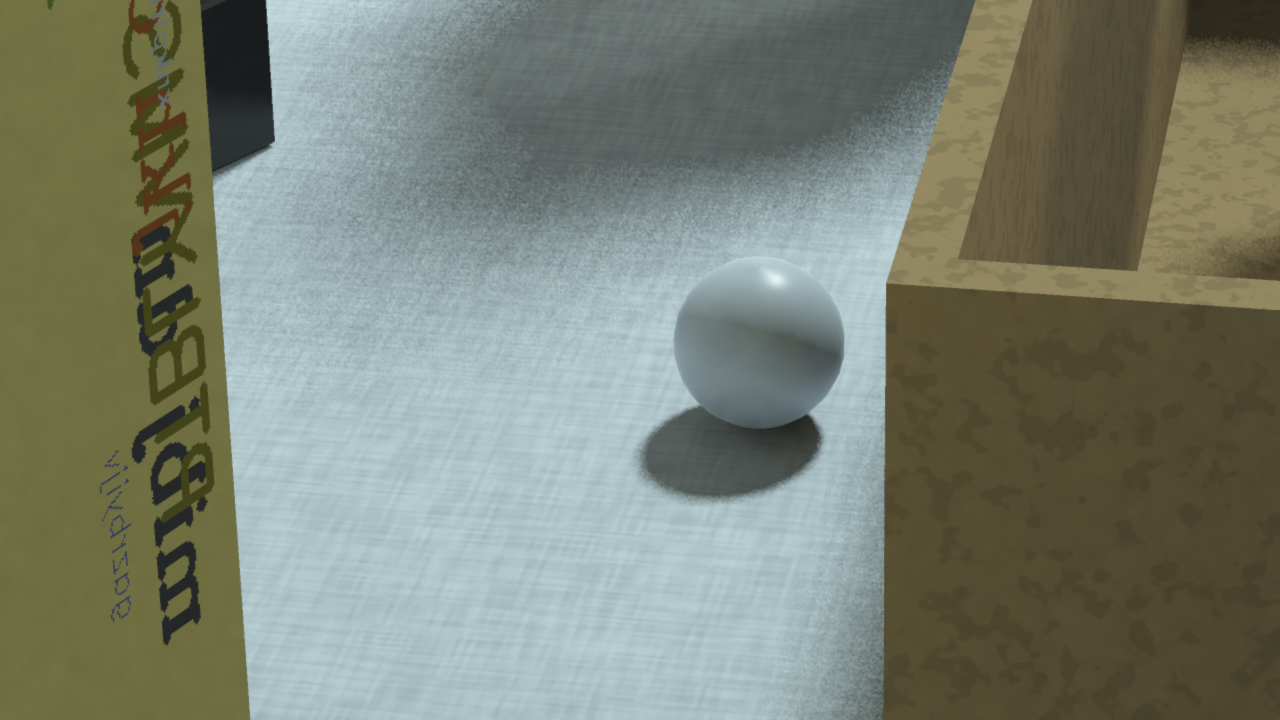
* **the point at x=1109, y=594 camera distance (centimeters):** 46.7
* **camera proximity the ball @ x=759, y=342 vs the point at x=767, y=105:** ball @ x=759, y=342
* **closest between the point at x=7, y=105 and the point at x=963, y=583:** point at x=7, y=105
